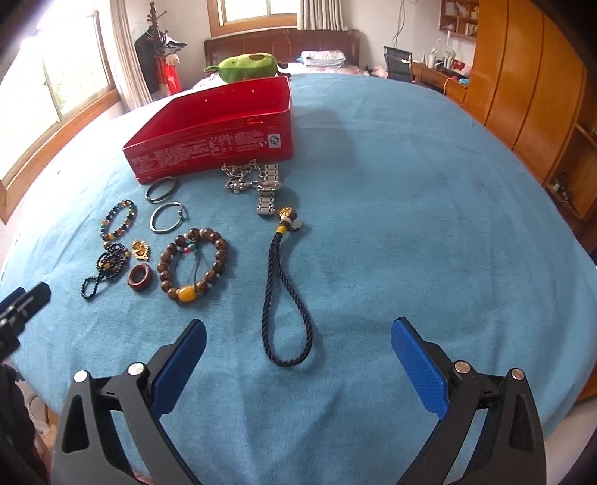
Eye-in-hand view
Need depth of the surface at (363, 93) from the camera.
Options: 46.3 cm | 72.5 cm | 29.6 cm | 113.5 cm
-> 46.3 cm
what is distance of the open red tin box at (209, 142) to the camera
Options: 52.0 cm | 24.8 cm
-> 24.8 cm
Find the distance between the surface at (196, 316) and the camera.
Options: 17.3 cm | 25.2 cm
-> 17.3 cm
